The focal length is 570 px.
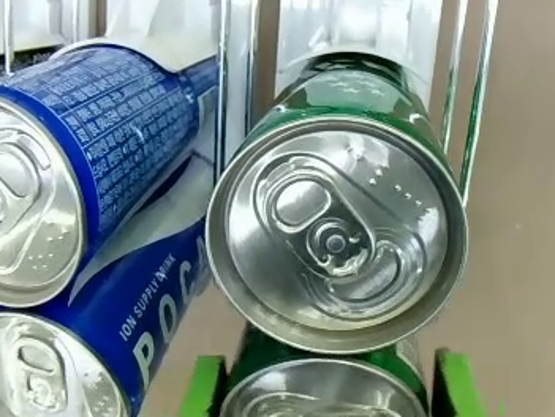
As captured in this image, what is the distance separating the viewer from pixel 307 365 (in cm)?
11.4

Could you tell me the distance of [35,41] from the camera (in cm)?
22.7

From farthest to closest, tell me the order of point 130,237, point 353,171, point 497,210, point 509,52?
point 497,210
point 509,52
point 130,237
point 353,171

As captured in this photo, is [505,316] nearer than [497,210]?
No

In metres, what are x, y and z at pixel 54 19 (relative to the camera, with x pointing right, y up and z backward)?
(-0.100, 0.082, -0.233)

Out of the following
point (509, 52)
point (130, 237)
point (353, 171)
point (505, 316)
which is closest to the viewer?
point (353, 171)

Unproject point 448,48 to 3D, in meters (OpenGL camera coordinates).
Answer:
(0.069, 0.066, -0.222)

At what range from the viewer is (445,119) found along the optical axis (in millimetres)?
229

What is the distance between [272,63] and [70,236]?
0.139 meters

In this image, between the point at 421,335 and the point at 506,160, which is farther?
the point at 421,335

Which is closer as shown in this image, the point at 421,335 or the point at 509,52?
the point at 509,52

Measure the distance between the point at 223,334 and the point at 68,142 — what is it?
0.199 m

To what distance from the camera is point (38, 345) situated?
0.131 meters

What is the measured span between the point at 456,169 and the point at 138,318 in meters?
0.153

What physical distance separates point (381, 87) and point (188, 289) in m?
0.096

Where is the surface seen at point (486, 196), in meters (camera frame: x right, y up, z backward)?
(0.093, 0.005, -0.246)

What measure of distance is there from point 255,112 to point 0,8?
0.118 meters

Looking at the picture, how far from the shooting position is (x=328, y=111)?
4.14 inches

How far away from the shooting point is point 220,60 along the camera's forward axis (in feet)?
0.737

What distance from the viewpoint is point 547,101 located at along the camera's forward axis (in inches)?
8.87

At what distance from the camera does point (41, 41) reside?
22.8cm

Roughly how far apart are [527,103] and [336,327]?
16.1 cm

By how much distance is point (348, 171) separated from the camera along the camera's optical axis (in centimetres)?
10.6
